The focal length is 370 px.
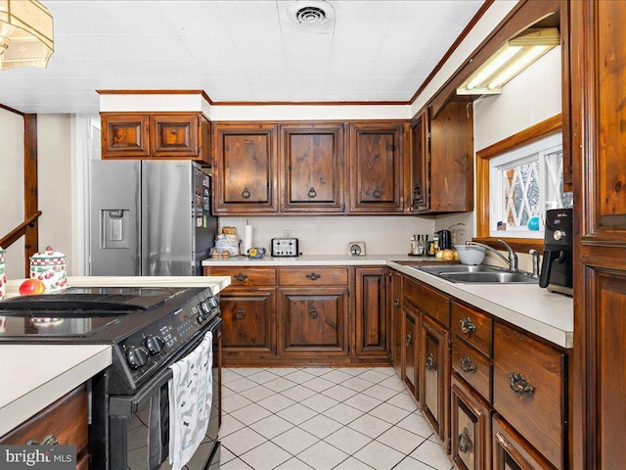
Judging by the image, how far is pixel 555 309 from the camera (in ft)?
3.78

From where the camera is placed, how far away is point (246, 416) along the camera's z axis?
229cm

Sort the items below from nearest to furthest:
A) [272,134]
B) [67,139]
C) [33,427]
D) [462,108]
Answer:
[33,427]
[462,108]
[272,134]
[67,139]

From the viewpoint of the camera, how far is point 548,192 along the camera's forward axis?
207 centimetres

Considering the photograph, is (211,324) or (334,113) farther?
(334,113)

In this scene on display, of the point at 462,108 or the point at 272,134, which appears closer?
the point at 462,108

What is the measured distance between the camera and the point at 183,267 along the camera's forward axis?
115 inches

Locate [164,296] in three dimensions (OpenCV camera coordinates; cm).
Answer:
(-57, 23, 142)

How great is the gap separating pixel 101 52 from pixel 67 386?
94.2 inches

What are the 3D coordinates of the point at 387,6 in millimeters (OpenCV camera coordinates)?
(383, -1168, 1900)

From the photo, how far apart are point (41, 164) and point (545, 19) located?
14.4 feet

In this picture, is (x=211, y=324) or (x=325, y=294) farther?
(x=325, y=294)

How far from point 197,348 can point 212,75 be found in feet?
7.18

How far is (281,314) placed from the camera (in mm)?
3094

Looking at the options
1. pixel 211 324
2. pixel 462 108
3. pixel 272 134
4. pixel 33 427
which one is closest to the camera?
pixel 33 427

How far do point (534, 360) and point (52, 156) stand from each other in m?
4.50

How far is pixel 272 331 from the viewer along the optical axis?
10.2ft

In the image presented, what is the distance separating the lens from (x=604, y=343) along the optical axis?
0.79 meters

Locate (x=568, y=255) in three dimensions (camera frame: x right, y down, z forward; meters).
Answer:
(0.93, 0.07, 1.35)

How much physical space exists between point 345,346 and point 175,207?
178 centimetres

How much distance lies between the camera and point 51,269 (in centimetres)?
147

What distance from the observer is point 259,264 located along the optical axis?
10.1 ft

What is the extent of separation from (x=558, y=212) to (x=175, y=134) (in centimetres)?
276
